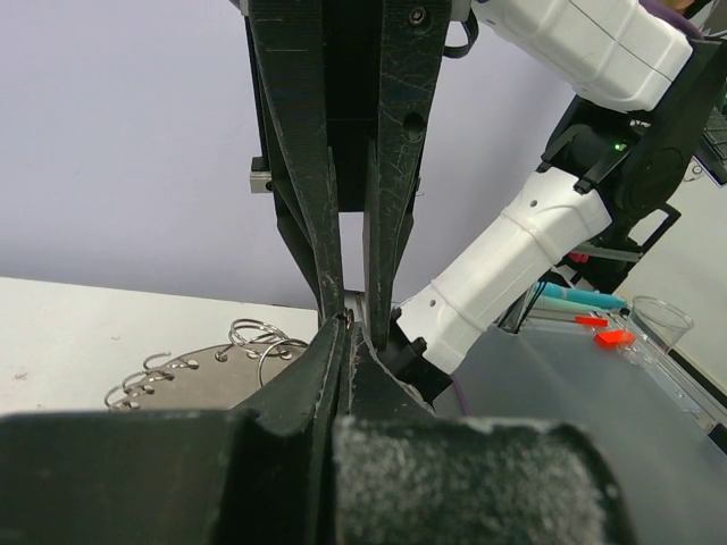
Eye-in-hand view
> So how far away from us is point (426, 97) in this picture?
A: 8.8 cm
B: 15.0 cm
B: 15.0 cm
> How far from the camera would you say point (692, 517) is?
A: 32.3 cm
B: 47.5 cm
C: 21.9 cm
B: 47.5 cm
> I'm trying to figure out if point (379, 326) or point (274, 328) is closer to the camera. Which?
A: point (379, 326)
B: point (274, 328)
A: point (379, 326)
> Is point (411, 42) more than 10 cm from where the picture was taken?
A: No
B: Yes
B: Yes
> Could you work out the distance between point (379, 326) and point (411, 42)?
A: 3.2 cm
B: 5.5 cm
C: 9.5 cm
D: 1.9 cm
C: 9.5 cm
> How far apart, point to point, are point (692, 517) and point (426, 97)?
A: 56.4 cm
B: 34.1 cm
A: 56.4 cm
